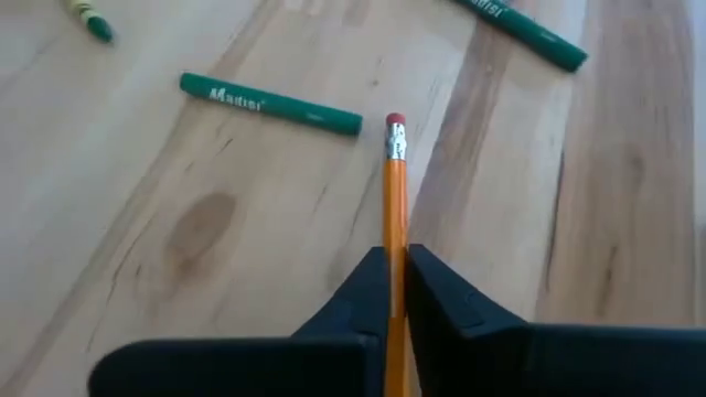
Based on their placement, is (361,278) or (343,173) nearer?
(361,278)

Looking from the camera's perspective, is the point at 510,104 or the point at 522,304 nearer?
the point at 522,304

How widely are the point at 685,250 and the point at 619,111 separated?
0.047 meters

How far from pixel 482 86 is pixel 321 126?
0.186 ft

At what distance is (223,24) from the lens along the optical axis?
0.138 meters

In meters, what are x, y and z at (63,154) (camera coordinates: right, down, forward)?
(-0.100, -0.015, 0.120)

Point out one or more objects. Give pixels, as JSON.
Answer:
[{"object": "thin orange pencil", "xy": [393, 189]}]

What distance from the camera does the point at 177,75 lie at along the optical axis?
0.427 ft

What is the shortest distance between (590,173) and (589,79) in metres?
0.036

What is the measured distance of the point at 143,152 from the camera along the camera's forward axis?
11.9cm

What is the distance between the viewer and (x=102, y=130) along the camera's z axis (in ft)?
0.403

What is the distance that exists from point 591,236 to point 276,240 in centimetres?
9.0

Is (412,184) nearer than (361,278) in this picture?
No

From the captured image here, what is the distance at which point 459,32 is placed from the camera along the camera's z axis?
13.2 cm

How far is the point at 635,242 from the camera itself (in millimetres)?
101

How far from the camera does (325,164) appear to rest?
109 mm

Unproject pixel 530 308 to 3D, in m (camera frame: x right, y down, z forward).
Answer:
(0.043, 0.027, 0.091)

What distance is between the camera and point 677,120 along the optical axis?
11.4cm
